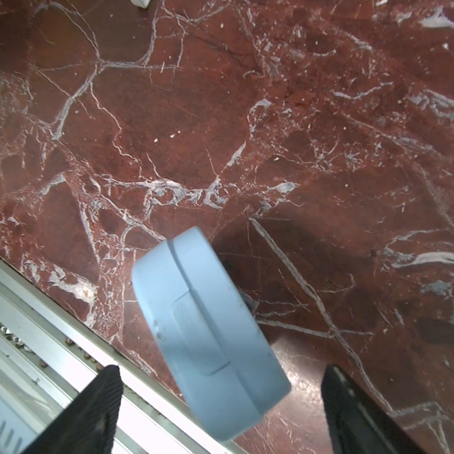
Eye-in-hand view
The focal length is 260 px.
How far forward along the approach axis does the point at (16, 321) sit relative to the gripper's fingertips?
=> 11.9 cm more.
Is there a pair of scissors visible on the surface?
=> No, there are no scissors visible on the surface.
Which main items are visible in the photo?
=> A light blue case-like object, a veined stone surface, a pale metallic track and dark gripper fingertips
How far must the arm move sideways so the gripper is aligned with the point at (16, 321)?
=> That's 19.3 cm left.
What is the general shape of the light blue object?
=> An elongated box with rounded edges
